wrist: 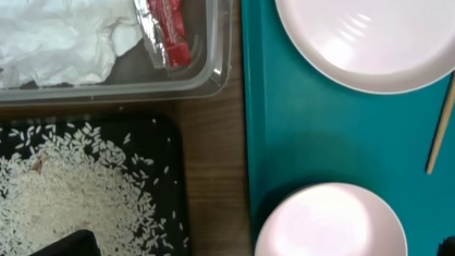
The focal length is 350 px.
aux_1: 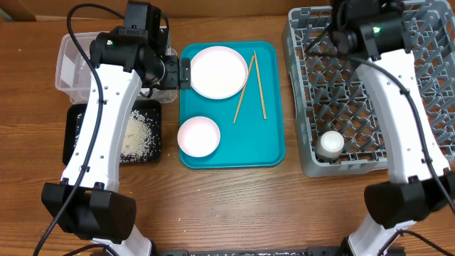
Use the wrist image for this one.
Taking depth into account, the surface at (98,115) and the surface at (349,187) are 21.7 cm apart.
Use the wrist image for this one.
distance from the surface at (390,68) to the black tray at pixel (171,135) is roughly 19.7 cm
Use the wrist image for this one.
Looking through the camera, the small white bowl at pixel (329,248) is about 30.8 cm away.
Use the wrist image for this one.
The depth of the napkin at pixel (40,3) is 28.2 cm.
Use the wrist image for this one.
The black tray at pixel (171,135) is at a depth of 31.2 cm.
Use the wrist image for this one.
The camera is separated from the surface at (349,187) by 26.9 cm.
